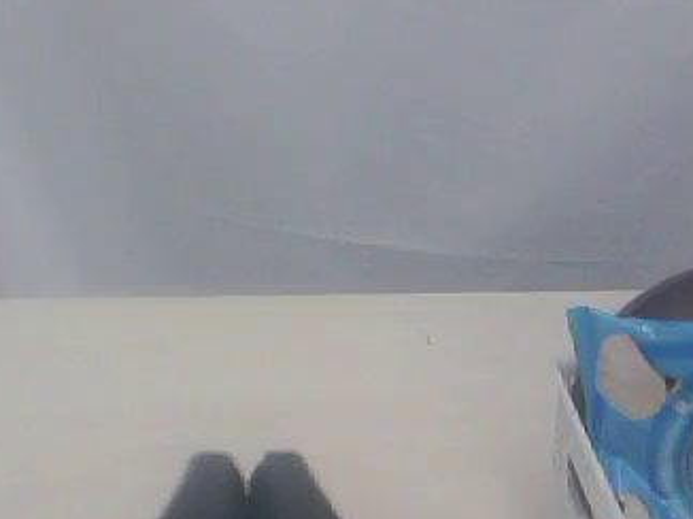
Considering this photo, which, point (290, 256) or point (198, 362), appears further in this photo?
point (290, 256)

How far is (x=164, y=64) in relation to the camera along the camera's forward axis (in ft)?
2.35

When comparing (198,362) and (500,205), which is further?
(500,205)

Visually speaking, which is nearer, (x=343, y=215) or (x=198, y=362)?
(x=198, y=362)

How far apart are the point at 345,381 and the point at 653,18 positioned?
1.162ft

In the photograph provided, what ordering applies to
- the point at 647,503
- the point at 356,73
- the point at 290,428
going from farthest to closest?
the point at 356,73
the point at 290,428
the point at 647,503

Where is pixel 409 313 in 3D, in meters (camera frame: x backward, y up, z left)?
(-0.734, -0.038, -0.043)

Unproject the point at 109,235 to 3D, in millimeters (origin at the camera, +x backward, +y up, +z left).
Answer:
(-769, 18, 177)

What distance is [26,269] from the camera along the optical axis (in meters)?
0.77

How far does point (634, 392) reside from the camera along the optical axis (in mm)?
389

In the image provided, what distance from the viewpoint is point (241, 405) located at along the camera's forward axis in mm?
598

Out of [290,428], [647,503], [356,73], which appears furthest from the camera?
[356,73]

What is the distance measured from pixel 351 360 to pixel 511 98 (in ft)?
0.81

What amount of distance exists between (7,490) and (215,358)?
17.7 centimetres

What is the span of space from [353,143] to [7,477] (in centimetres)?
37.0

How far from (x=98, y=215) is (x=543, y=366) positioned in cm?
33.3

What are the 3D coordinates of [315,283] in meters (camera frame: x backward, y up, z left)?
(-0.828, -0.019, 0.025)

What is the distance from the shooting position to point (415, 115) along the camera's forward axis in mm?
773

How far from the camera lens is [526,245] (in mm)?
847

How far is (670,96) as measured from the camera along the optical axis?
0.80 metres

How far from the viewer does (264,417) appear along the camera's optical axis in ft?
1.93

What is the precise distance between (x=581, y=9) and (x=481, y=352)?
0.843 feet

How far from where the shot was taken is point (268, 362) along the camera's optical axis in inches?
25.56
